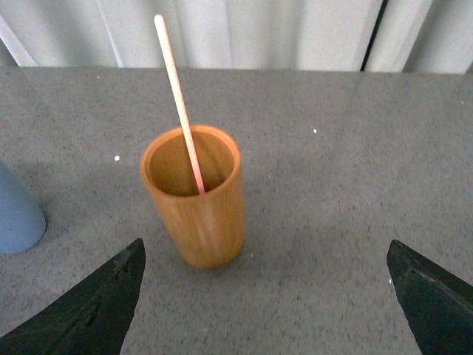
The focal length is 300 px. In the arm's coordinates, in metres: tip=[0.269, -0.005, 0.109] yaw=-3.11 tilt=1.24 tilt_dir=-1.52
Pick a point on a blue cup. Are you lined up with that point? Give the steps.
Blue cup: pixel (22, 217)
Where the gripper would land, going straight down: below the picture
Offset right in the picture ≈ -0.236 m
Offset up in the picture ≈ 0.118 m
Picture right, in the arm's axes = (cos(yaw), sin(yaw)) = (cos(-3.11), sin(-3.11)) = (-1.000, -0.032)
Picture up, in the arm's axes = (-sin(yaw), cos(yaw)) = (0.032, -1.000)
Move = offset right × picture right + offset up × picture up = -0.236 × (-1.000, -0.032) + 0.118 × (0.032, -1.000) = (0.240, -0.110) m
Target = tip + move = (0.269, -0.005) + (0.240, -0.110) = (0.509, -0.115) m
Length of the move = √(0.240² + (-0.110)²) = 0.264 m
Lined up (within 0.02 m)? 0.264 ≥ 0.02, so no
